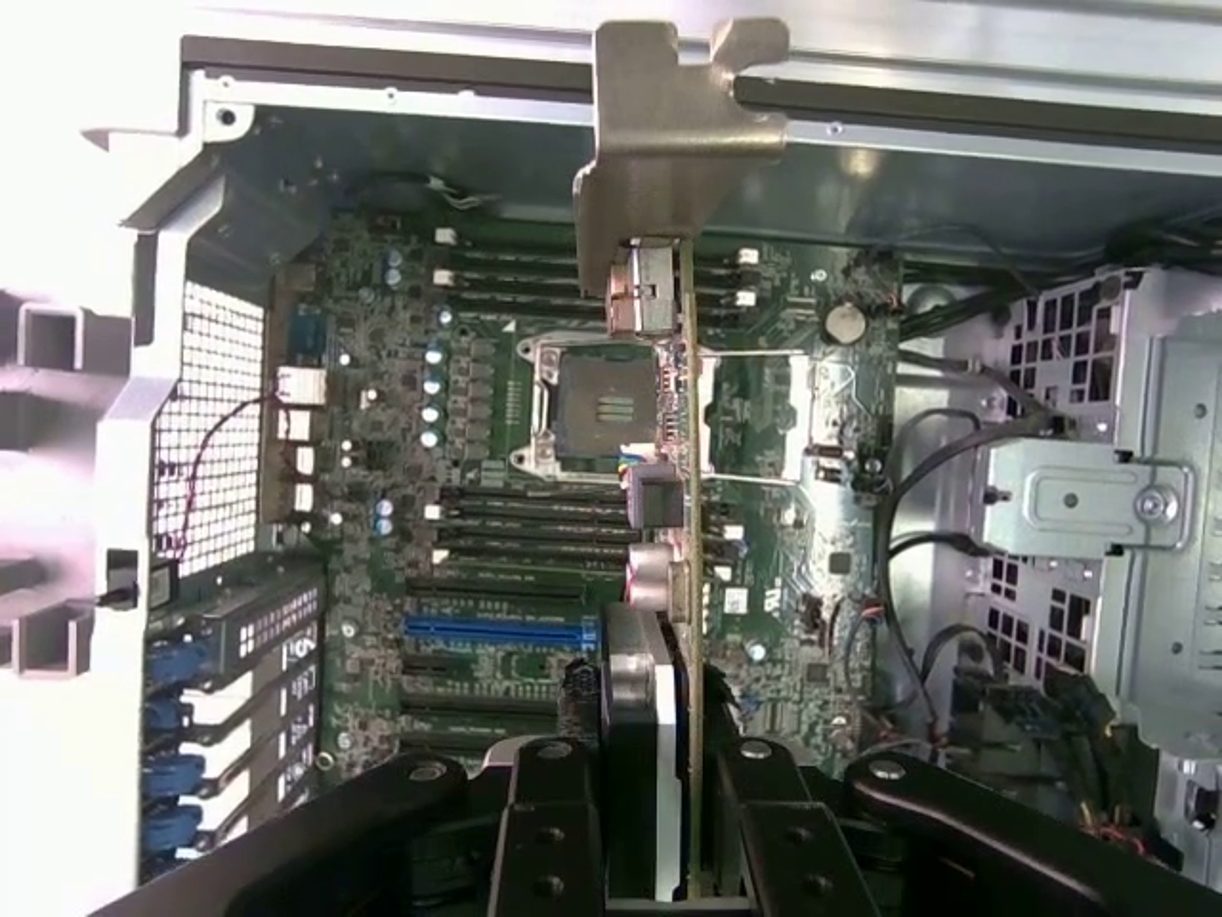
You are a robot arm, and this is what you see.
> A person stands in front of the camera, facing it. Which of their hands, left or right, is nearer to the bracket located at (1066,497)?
left
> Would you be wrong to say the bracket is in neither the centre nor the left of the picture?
no
